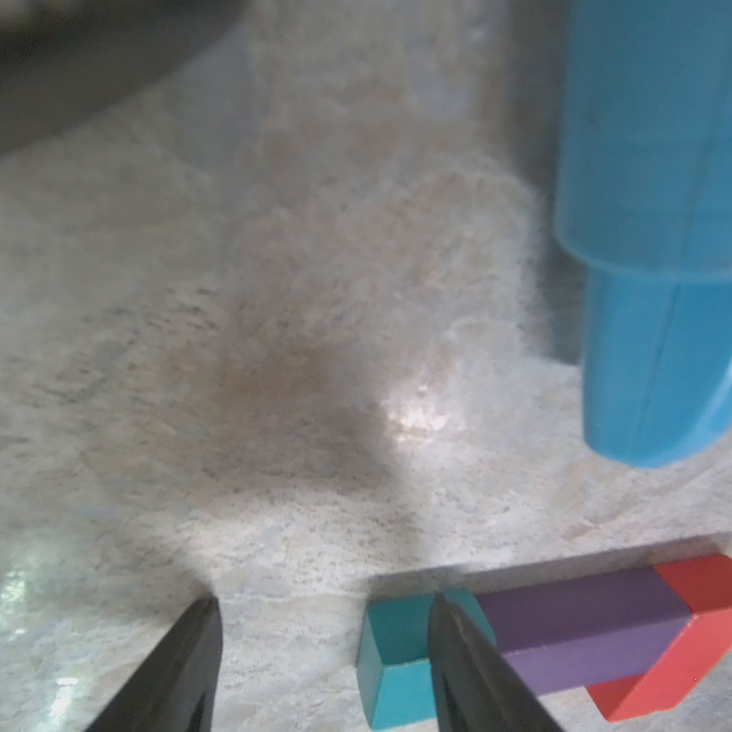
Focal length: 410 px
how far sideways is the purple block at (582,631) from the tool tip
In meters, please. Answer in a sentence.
The horizontal offset in the image from the tool tip to the purple block at (582,631) is 0.065 m right.
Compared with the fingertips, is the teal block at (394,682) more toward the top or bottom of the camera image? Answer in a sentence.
The teal block at (394,682) is nearer the bottom of the camera image than the fingertips.
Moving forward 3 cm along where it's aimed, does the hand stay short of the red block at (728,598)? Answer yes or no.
no
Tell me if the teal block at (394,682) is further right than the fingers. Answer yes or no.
yes
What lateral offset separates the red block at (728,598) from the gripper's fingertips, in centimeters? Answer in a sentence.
To be in line with the red block at (728,598), the fingertips should slide 11.3 cm right.
